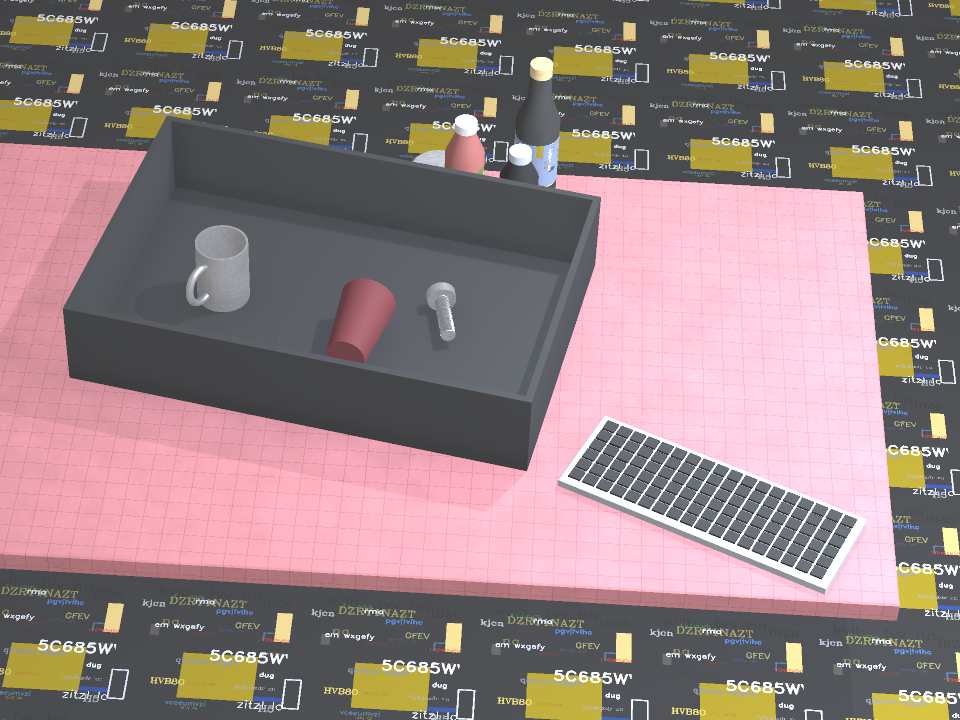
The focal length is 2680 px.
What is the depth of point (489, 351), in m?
3.478
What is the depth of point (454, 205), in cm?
358.9
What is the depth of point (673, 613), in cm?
419.2
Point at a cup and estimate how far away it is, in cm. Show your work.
Position in the image: (360, 319)
Endpoints: (336, 314), (384, 327)
Span in pixels = sqrt((384 - 336)^2 + (327 - 314)^2) = 50 px
True span ≈ 6.3 cm
Depth = focal length * true span / span in pixels = 2680 * 6.3 / 50 = 337.7 cm
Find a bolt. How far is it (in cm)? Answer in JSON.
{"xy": [442, 305], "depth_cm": 349.7}
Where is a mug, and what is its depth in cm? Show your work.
Position in the image: (220, 269)
Endpoints: (218, 225), (218, 311)
Span in pixels = 311 - 225 = 86 px
True span ≈ 11.2 cm
Depth = focal length * true span / span in pixels = 2680 * 11.2 / 86 = 349.0 cm
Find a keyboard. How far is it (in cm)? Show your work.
Position in the image: (713, 504)
Endpoints: (579, 450), (846, 557)
Span in pixels = sqrt((846 - 579)^2 + (557 - 450)^2) = 288 px
True span ≈ 35.6 cm
Depth = focal length * true span / span in pixels = 2680 * 35.6 / 288 = 331.3 cm
